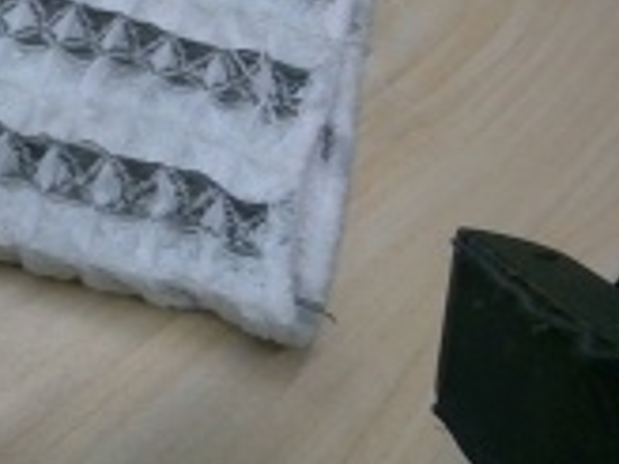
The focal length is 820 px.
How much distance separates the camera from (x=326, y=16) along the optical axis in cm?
18.0

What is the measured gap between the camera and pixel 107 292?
0.447ft

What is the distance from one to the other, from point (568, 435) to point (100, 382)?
0.239 ft

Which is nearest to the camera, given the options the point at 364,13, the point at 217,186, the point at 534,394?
the point at 534,394

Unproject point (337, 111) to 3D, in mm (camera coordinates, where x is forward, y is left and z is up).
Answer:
(168, -5, 24)

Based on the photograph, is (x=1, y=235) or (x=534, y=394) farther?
(x=1, y=235)

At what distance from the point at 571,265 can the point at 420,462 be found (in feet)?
0.178

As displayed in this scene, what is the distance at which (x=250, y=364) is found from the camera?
137 millimetres

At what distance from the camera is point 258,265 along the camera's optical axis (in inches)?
5.60

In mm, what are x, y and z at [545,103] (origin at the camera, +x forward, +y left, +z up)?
(184, -47, 27)

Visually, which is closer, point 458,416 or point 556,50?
point 458,416

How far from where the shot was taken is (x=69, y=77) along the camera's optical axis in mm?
155

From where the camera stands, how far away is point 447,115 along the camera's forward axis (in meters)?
0.176

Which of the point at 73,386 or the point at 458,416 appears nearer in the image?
the point at 458,416

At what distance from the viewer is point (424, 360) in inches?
5.76

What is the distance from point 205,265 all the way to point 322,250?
23 millimetres

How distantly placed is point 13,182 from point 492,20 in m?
0.113

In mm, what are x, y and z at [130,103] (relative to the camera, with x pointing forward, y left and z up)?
(156, 35, 25)

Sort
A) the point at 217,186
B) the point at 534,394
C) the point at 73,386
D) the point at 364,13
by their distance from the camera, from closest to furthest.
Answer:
the point at 534,394 → the point at 73,386 → the point at 217,186 → the point at 364,13

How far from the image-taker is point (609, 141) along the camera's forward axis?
183mm

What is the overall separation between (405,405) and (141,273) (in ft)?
0.158

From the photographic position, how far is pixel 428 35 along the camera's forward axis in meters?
0.186

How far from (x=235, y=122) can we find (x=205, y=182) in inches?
0.67
